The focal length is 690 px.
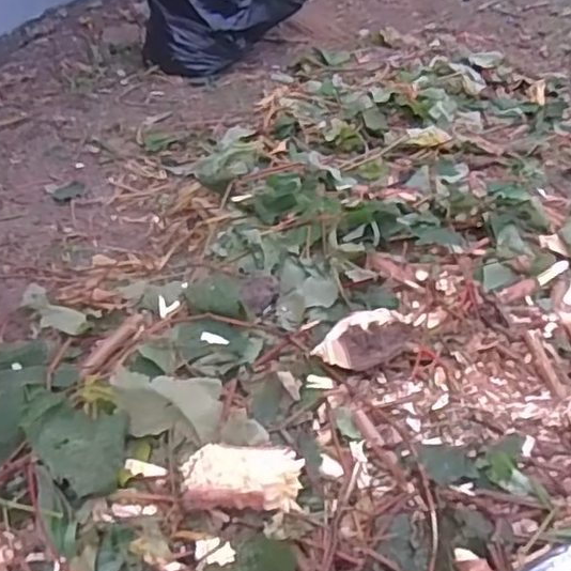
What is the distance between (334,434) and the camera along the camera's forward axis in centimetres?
85.8

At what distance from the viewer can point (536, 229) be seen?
4.010 feet

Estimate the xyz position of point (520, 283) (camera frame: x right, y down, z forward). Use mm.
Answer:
(345, -3, 1020)

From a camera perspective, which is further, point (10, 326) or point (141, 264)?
point (141, 264)

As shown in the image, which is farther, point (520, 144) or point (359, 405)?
point (520, 144)

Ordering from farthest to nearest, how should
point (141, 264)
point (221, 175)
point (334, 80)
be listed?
point (334, 80) > point (221, 175) > point (141, 264)

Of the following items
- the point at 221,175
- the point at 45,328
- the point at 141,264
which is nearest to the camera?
the point at 45,328

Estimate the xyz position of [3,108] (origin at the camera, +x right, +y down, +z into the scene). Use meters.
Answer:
(-0.652, -0.409, 1.582)

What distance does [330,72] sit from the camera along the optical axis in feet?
5.928

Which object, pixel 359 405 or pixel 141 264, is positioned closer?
pixel 359 405

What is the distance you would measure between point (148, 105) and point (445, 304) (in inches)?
38.51

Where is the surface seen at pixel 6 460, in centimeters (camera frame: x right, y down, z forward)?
(-32.0, 20.0, 81.2)

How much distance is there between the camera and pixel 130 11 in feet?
6.752

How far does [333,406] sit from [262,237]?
13.68 inches

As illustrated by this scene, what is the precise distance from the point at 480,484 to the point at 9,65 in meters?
1.507

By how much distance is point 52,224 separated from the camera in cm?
125.4

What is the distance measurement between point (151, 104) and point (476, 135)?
2.549 feet

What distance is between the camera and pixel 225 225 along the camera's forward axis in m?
1.180

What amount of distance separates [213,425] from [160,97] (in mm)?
1090

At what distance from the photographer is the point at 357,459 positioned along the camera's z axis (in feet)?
2.749

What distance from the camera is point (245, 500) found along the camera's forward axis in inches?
29.43

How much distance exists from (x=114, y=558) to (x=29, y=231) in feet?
2.230

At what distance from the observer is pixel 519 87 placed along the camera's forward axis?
5.591 feet
